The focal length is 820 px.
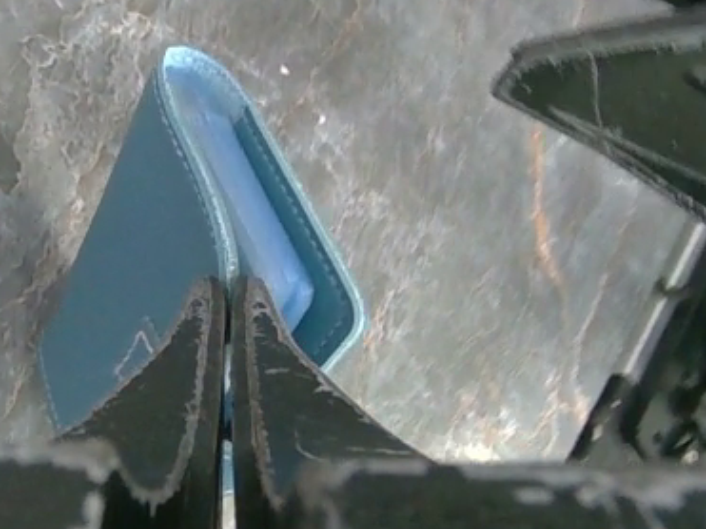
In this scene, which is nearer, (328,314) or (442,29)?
(328,314)

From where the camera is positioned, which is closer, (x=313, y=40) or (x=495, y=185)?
(x=313, y=40)

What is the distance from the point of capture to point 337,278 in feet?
0.528

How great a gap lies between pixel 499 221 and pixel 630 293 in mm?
99

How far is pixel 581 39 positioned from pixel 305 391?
4.11 inches

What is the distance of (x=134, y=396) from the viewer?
0.296 ft

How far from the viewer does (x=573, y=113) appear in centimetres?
17.3

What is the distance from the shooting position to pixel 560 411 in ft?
1.278

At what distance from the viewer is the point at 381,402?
322 millimetres

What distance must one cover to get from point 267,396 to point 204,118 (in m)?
0.098

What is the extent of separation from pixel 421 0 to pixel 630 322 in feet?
0.631

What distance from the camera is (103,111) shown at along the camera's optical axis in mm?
253

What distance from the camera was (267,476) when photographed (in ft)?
0.224

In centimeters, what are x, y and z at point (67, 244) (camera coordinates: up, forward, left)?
(0.6, 24.4, 8.8)

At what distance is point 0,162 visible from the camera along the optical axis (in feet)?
0.758

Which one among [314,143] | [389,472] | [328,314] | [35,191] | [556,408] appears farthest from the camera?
[556,408]

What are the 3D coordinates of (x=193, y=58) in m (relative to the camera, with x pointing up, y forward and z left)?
(0.046, 0.179, 0.036)
